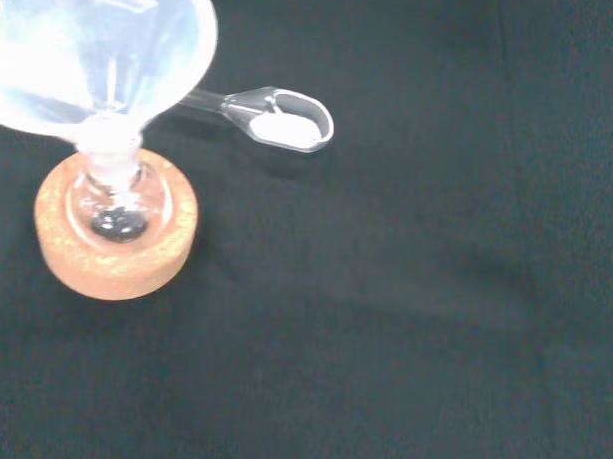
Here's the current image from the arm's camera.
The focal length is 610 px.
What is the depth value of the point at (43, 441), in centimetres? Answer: Depth: 28.4 centimetres.
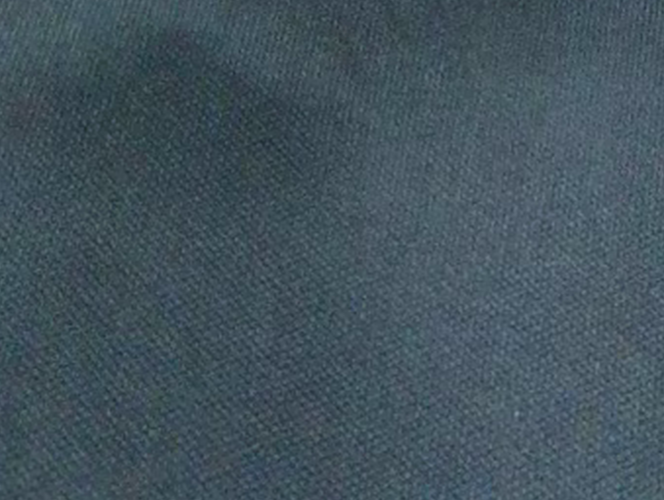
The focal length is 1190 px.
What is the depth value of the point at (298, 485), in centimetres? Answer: Depth: 12.0 centimetres.
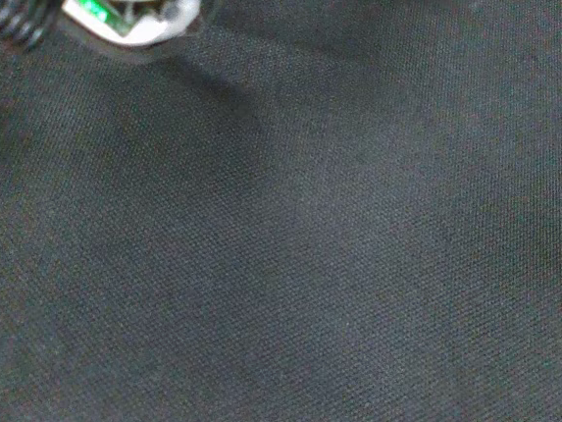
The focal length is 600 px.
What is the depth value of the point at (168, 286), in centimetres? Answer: Depth: 11.3 centimetres.
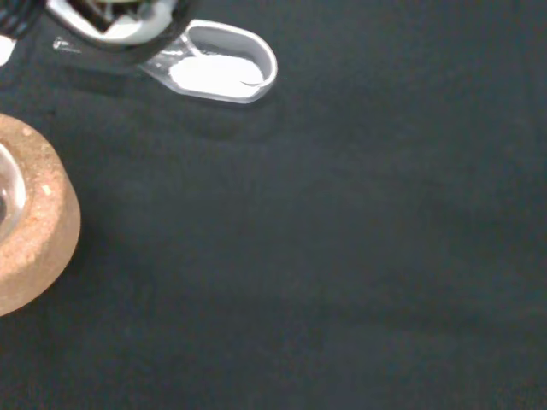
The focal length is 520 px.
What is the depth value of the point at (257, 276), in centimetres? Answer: Depth: 22.7 centimetres.
